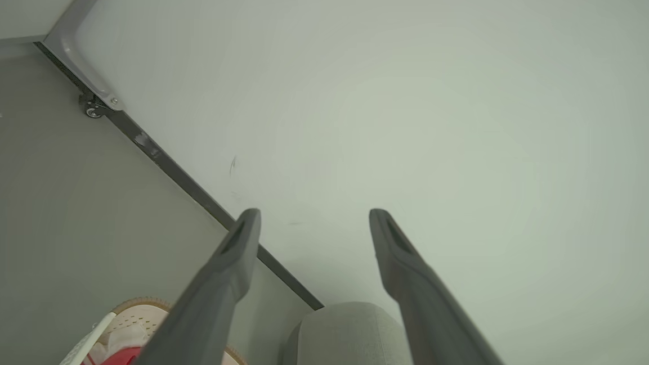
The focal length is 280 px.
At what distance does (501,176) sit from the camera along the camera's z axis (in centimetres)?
79.0

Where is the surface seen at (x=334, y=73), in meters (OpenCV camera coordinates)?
(0.023, -0.268, 0.683)

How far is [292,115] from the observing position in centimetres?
72.5

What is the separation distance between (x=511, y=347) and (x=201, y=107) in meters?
1.601

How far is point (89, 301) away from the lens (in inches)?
17.67

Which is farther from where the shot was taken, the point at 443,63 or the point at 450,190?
the point at 450,190

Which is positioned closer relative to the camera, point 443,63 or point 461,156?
point 443,63

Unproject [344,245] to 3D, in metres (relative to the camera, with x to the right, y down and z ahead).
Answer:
(0.069, 0.216, 0.918)

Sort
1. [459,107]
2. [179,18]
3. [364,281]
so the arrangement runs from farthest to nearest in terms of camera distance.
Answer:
[364,281], [459,107], [179,18]

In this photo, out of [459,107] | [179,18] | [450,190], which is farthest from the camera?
[450,190]

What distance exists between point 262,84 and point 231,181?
0.297m

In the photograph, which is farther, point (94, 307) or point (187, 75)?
point (187, 75)

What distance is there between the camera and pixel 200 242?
752 mm

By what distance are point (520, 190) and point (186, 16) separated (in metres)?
1.006

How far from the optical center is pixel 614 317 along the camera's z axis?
43.32 inches

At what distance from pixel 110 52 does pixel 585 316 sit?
192.1cm

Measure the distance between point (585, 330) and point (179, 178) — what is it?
1.777m

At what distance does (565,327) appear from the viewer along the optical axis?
3.688ft

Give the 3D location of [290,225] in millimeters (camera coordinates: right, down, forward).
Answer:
(-111, 140, 881)

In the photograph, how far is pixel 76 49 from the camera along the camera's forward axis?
2.007 ft

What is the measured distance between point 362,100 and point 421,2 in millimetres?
244

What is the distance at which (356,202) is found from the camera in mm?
843

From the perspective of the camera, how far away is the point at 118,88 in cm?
67.4
